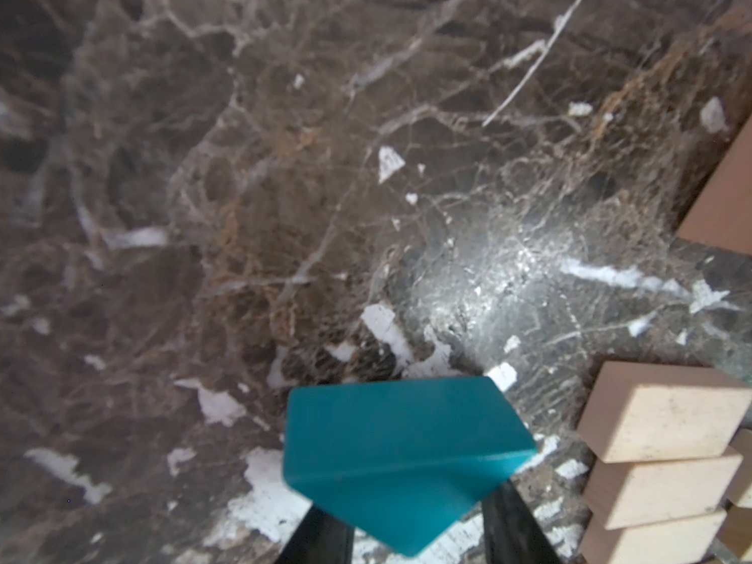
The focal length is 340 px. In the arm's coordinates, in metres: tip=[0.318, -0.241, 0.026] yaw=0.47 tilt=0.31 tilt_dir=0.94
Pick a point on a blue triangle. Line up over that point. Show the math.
Blue triangle: pixel (402, 447)
Where the gripper would land: (420, 481)
Error right in the image ≈ -0.007 m
Error up in the image ≈ 0.025 m
Image right, in the arm's axes = (cos(yaw), sin(yaw)) = (cos(0.47), sin(0.47)) = (0.892, 0.453)
Image up, in the arm's axes = (-sin(yaw), cos(yaw)) = (-0.453, 0.892)
Move = error right × image right + error up × image up = -0.007 × (0.892, 0.453) + 0.025 × (-0.453, 0.892) = (-0.018, 0.019) m
Target = tip + move = (0.318, -0.241) + (-0.018, 0.019) = (0.300, -0.222) m
Distance to move = √((-0.018)² + 0.019²) = 0.026 m
Lined up already (within 0.02 m)? 0.026 ≥ 0.02, so no
